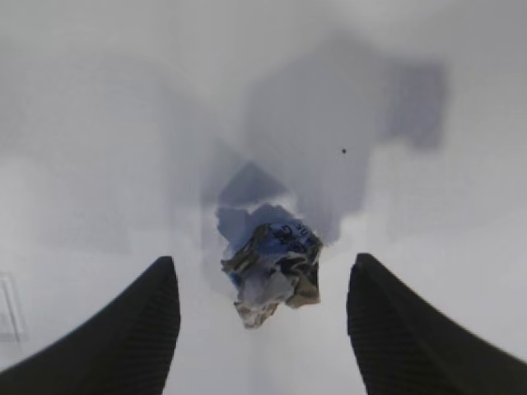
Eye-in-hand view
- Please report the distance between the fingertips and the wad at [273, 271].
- 4 millimetres
